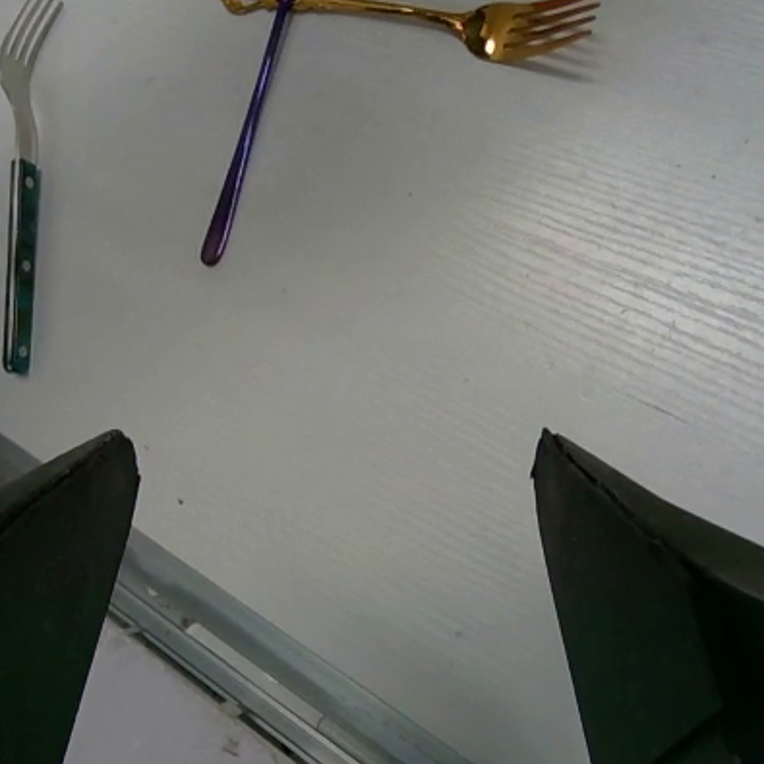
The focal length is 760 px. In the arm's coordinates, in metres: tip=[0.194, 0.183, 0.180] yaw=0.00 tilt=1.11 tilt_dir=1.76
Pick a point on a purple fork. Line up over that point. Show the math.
Purple fork: at (256, 103)
Spot straight below the gripper: (502, 479)
Error right in the image ~ -0.113 m
Error up in the image ~ 0.182 m
Image right, in the arm's axes = (cos(yaw), sin(yaw)) = (cos(0.00), sin(0.00)) = (1.000, 0.000)
Image up, in the arm's axes = (-sin(yaw), cos(yaw)) = (0.000, 1.000)
Move = error right * image right + error up * image up = -0.113 * (1.000, 0.000) + 0.182 * (0.000, 1.000) = (-0.113, 0.182) m
Goal = tip + move = (0.194, 0.183) + (-0.113, 0.182) = (0.081, 0.365) m
Length of the move = sqrt((-0.113)**2 + 0.182**2) = 0.214 m
Already lined up (within 0.02 m)? 0.214 >= 0.02, so no
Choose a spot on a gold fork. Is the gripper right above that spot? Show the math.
Gold fork: at (403, 12)
Spot straight below the gripper: (502, 479)
Error right in the image ~ -0.038 m
Error up in the image ~ 0.212 m
Image right, in the arm's axes = (cos(yaw), sin(yaw)) = (cos(0.00), sin(0.00)) = (1.000, 0.000)
Image up, in the arm's axes = (-sin(yaw), cos(yaw)) = (0.000, 1.000)
Move = error right * image right + error up * image up = -0.038 * (1.000, 0.000) + 0.212 * (0.000, 1.000) = (-0.038, 0.212) m
Goal = tip + move = (0.194, 0.183) + (-0.038, 0.212) = (0.156, 0.395) m
Length of the move = sqrt((-0.038)**2 + 0.212**2) = 0.215 m
Lined up (within 0.02 m)? 0.215 >= 0.02, so no
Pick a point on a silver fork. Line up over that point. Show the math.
Silver fork: at (22, 200)
Spot straight below the gripper: (502, 479)
Error right in the image ~ -0.252 m
Error up in the image ~ 0.150 m
Image right, in the arm's axes = (cos(yaw), sin(yaw)) = (cos(0.00), sin(0.00)) = (1.000, 0.000)
Image up, in the arm's axes = (-sin(yaw), cos(yaw)) = (0.000, 1.000)
Move = error right * image right + error up * image up = -0.252 * (1.000, 0.000) + 0.150 * (0.000, 1.000) = (-0.252, 0.150) m
Goal = tip + move = (0.194, 0.183) + (-0.252, 0.150) = (-0.058, 0.333) m
Length of the move = sqrt((-0.252)**2 + 0.150**2) = 0.293 m
Already lined up (within 0.02 m)? 0.293 >= 0.02, so no
